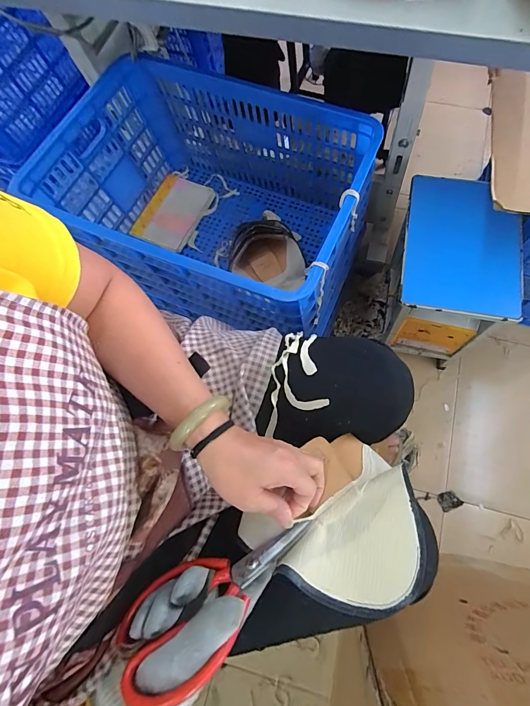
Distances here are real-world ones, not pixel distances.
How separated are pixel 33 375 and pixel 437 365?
3.353 ft

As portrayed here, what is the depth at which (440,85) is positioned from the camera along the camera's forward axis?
1182mm

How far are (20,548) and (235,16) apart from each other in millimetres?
682

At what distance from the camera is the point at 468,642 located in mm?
474

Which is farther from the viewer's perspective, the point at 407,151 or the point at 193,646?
the point at 407,151

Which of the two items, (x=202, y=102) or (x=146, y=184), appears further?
(x=146, y=184)

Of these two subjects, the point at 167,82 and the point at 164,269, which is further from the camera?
the point at 167,82

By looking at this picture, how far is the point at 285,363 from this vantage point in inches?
16.95

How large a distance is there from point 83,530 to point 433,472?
3.071 feet

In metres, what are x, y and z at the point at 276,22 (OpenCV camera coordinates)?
(0.023, -0.495, 0.483)

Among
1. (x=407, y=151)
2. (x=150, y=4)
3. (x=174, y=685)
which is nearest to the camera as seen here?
(x=174, y=685)

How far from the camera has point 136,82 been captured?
2.610 feet

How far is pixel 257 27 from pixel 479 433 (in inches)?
41.93

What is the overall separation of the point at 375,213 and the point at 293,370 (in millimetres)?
780

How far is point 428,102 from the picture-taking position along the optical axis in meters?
1.270

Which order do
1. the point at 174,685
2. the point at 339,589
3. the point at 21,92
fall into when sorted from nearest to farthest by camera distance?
the point at 174,685 → the point at 339,589 → the point at 21,92

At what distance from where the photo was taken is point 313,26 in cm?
46.4

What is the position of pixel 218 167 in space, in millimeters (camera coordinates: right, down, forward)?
(-114, -534, 982)

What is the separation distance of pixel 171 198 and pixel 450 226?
717mm

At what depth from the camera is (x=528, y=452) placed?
0.909 m

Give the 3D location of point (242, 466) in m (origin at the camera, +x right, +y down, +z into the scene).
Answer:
(-0.013, 0.098, 0.328)

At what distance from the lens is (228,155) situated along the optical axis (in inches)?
35.42

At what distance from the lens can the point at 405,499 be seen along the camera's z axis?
1.153 ft
